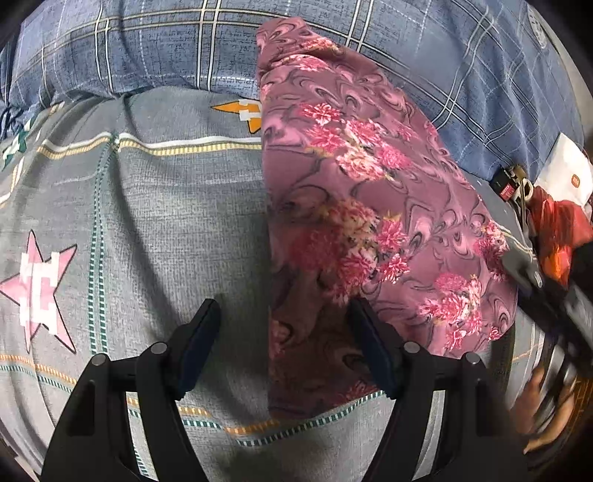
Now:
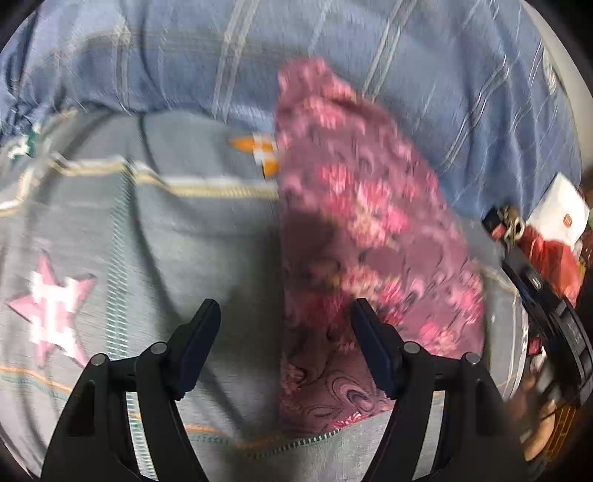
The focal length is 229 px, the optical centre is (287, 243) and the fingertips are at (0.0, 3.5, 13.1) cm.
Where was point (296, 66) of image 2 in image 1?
[272, 23]
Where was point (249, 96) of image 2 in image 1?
[231, 62]
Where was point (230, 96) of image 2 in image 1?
[211, 63]
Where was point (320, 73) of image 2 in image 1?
[297, 26]
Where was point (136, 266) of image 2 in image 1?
[116, 229]
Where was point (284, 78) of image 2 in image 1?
[261, 36]
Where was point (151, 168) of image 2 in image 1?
[133, 135]
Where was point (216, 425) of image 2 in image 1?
[204, 405]
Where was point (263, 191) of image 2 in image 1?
[248, 143]
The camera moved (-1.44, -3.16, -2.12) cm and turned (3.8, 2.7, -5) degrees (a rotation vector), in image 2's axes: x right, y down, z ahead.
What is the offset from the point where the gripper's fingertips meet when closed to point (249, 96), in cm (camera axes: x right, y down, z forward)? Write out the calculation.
Match in image 1: (231, 62)
Lens distortion: too large to triangulate
Depth by eye: about 25.3 cm
Right of the camera: about -5.0 cm
Down from the camera: about -19.3 cm
From the fingertips = (right, down, depth) - fingertips = (-5.0, -19.3, 25.3) - (0.0, 3.5, 13.1) = (-5.0, -22.8, 12.2) cm
Between the fingers? no
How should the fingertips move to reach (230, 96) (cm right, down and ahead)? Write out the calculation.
Match in image 1: (211, 63)
Lens distortion: too large to triangulate
Depth by eye: about 25.0 cm
Right of the camera: about -7.5 cm
Down from the camera: about -19.5 cm
From the fingertips = (right, down, depth) - fingertips = (-7.5, -19.5, 25.0) - (0.0, 3.5, 13.1) = (-7.5, -23.0, 11.9) cm
Between the fingers? no
